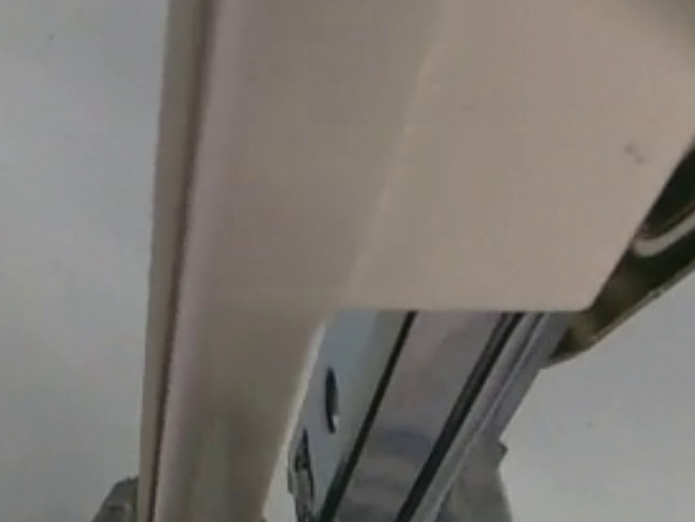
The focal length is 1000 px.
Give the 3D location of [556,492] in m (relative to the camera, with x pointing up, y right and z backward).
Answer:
(-0.052, 0.046, -0.234)

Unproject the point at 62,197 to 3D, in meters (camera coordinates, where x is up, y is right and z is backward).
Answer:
(0.015, -0.069, -0.233)

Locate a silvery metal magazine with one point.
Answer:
(403, 436)

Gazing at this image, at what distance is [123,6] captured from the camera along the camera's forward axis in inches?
8.70

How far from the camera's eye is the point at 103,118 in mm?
227

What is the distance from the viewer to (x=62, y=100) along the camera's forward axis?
0.228 metres

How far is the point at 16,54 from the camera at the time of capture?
0.744 feet

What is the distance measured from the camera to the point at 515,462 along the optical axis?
234 millimetres

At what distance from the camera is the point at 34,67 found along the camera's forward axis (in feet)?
0.745

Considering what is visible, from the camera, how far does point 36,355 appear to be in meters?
0.244

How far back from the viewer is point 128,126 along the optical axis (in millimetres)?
227
